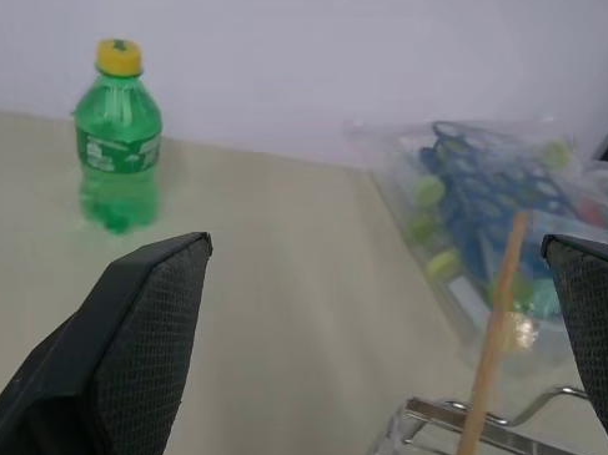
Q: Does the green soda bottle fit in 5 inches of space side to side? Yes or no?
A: yes
